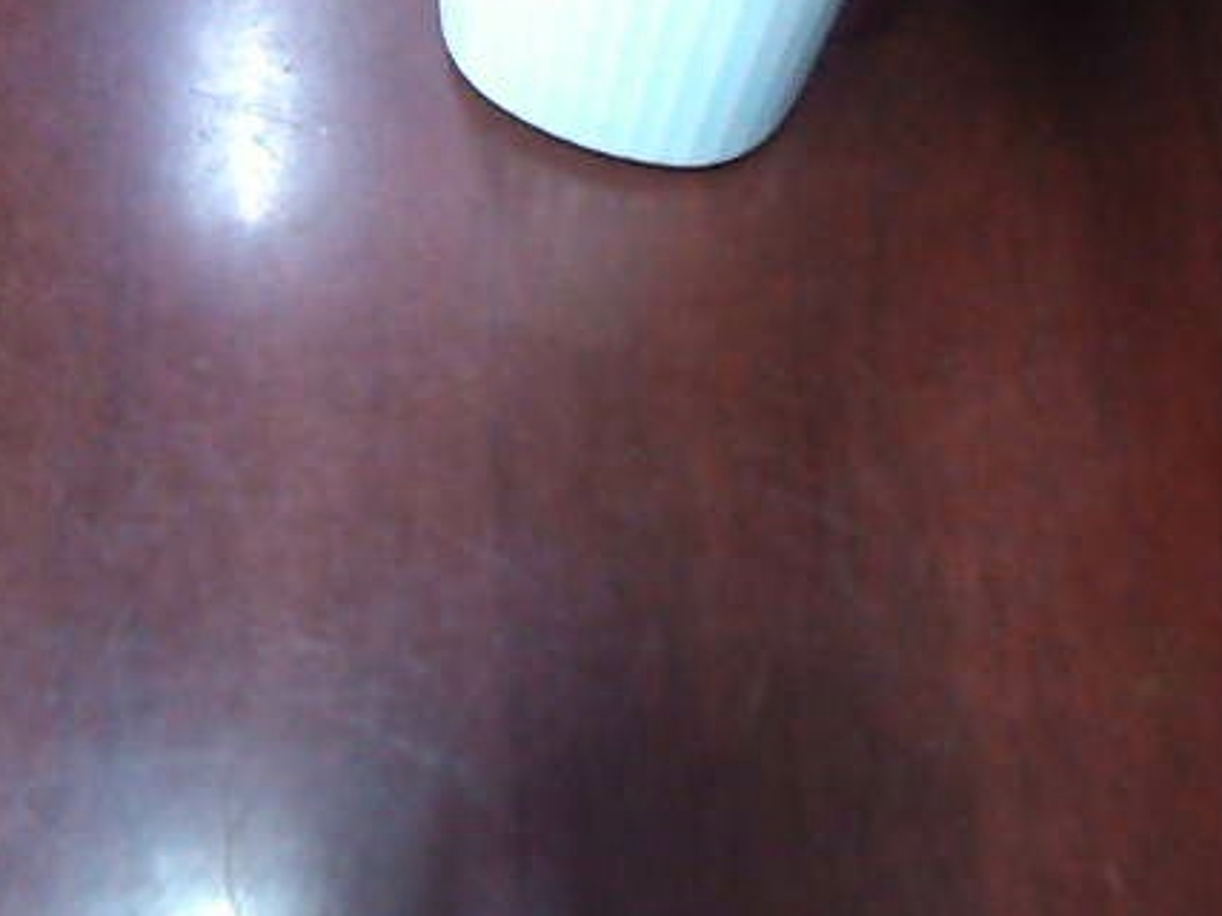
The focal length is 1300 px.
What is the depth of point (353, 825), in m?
0.26
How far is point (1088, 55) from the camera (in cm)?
31.4
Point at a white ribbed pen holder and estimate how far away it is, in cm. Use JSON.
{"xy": [642, 24], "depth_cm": 24.8}
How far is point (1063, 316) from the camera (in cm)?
29.5
